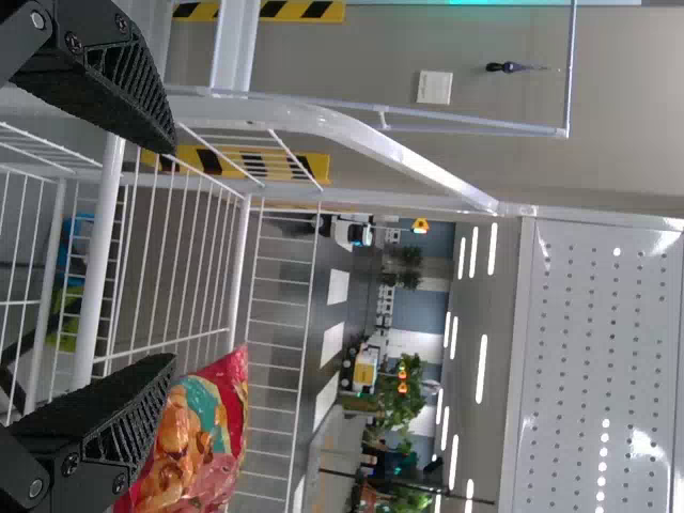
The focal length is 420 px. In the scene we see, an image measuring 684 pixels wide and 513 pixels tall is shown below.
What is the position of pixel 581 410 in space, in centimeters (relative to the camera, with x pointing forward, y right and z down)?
(46.8, 27.1, 17.9)

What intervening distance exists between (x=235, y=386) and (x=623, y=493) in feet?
1.437

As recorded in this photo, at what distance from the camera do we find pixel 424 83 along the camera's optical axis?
1.547 m

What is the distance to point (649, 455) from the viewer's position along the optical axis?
0.457 metres

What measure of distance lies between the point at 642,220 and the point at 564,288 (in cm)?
11.8

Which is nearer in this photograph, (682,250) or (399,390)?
(682,250)

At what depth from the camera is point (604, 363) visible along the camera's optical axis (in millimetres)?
469

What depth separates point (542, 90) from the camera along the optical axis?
1.482 metres

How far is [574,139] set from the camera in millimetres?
1451

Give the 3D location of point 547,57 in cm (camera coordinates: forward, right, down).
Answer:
(149.3, 74.1, -70.2)

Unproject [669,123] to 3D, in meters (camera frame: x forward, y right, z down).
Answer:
(1.405, 1.110, -0.437)

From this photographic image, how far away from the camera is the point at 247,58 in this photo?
1.540m

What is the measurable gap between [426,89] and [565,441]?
1352mm

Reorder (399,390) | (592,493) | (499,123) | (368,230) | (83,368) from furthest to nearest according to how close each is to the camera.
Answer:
(399,390)
(368,230)
(499,123)
(592,493)
(83,368)

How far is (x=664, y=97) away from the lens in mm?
1416

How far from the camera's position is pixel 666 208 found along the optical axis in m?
1.525

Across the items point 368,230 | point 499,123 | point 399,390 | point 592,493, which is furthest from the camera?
point 399,390

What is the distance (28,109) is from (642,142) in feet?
5.563

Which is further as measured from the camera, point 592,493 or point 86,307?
point 592,493

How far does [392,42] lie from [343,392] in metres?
7.293

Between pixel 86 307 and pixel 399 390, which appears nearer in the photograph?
pixel 86 307

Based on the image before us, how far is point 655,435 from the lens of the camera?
0.458 m

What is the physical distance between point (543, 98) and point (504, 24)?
1.057 ft
